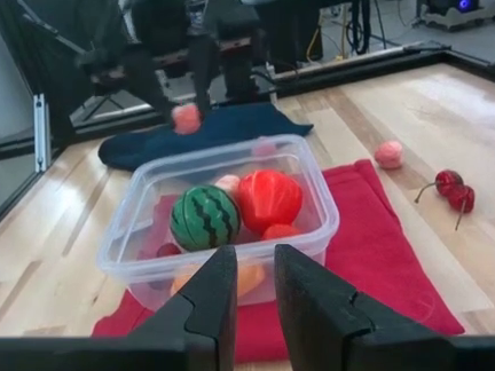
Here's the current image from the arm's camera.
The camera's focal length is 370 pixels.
the green striped toy melon distance along gripper axis = 184 millimeters
fingertips to the red toy fruit located at (268, 192) = 216 millimeters
lateral correction for the green striped toy melon = left
